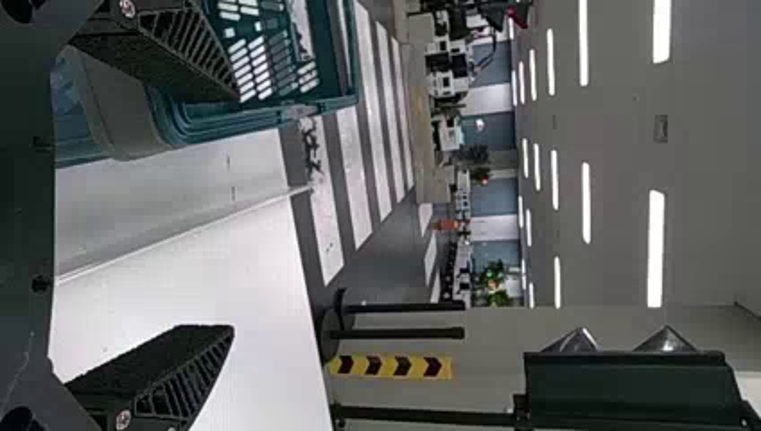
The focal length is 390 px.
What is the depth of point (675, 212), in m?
3.343
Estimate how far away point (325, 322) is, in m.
2.466
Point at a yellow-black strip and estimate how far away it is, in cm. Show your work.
Pixel: (401, 367)
Endpoints: (329, 368), (451, 368)
Span in pixels = 451 - 329 = 122 px
Real span ≈ 78.4 cm
Depth = focal length × real span / span in pixels = 390 × 78.4 / 122 = 250.6 cm
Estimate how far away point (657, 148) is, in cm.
358.7
